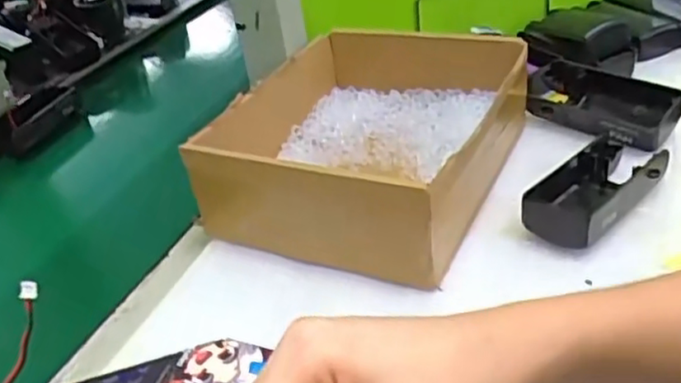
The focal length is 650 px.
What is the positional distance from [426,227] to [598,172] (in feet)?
0.508

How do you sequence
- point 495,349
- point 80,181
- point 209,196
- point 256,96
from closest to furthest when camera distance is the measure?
1. point 495,349
2. point 209,196
3. point 256,96
4. point 80,181

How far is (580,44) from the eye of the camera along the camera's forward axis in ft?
1.740

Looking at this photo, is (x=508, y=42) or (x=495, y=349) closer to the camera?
(x=495, y=349)

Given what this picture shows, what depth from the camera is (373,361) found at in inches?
7.88

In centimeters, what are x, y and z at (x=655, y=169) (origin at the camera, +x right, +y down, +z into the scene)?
(19.7, -1.4, 40.6)

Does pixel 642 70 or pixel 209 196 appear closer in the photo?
pixel 209 196

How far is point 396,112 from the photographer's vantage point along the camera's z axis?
529 millimetres

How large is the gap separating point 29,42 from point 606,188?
0.639 metres

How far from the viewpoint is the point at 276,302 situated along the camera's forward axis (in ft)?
1.323

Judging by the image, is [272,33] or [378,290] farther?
[272,33]

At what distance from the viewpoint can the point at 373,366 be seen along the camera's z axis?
0.199 m

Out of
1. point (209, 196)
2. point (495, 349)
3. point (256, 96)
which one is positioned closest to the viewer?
point (495, 349)

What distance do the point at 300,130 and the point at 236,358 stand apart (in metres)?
0.230

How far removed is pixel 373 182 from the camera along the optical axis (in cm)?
34.4

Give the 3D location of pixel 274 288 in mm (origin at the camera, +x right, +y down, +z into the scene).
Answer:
(-42, 61, 406)

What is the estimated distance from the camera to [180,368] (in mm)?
340

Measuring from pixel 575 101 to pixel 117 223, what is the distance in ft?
1.768

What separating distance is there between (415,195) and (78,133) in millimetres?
468

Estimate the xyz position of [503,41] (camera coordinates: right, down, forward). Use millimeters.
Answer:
(119, -110, 477)

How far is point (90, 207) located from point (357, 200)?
513mm

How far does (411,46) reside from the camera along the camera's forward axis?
518mm

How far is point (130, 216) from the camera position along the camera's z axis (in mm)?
784
